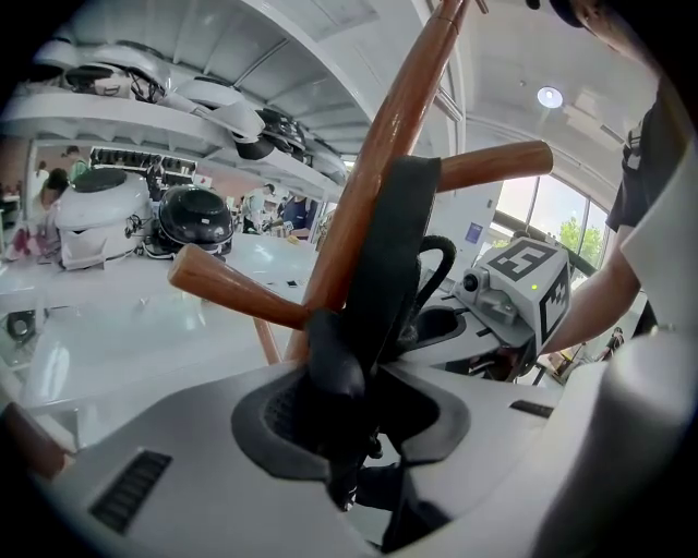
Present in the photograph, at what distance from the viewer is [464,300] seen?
16.7 centimetres

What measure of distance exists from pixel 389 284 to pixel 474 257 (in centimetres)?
514.2

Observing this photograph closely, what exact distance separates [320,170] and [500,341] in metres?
0.97

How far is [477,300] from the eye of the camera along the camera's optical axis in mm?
151

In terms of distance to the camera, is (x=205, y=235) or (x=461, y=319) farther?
(x=205, y=235)

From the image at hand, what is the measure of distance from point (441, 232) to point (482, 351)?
5.07 meters

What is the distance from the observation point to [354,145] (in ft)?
3.58

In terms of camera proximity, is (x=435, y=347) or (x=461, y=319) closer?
(x=435, y=347)

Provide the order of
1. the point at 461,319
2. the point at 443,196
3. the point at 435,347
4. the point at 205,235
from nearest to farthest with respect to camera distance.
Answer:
the point at 435,347 < the point at 461,319 < the point at 205,235 < the point at 443,196

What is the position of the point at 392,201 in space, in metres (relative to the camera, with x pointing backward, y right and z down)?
(-0.082, 0.022, -0.043)

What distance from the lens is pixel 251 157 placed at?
14.93 inches

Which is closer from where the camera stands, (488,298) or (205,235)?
(488,298)

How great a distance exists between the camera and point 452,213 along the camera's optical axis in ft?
13.36

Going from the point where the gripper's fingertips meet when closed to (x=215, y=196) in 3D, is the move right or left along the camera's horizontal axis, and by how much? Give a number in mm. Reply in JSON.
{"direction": "left", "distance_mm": 620}

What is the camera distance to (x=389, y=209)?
8.2 centimetres

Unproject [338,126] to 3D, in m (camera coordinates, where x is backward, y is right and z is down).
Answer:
(-0.879, -0.089, -1.045)

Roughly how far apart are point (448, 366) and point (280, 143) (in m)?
0.82

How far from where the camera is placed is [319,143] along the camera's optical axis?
791 millimetres

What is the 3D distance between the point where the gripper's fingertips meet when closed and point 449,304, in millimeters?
122

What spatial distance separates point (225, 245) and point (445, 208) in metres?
5.17

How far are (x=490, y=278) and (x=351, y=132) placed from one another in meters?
1.28

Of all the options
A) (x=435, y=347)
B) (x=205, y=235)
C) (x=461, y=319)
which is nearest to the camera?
(x=435, y=347)

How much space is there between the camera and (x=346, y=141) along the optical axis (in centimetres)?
105.9

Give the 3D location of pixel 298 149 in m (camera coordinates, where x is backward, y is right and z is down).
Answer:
(-0.630, -0.249, -0.609)

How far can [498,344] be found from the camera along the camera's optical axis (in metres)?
0.11

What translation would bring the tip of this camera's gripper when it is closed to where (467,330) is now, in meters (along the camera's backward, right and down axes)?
(-0.019, 0.097, -0.007)
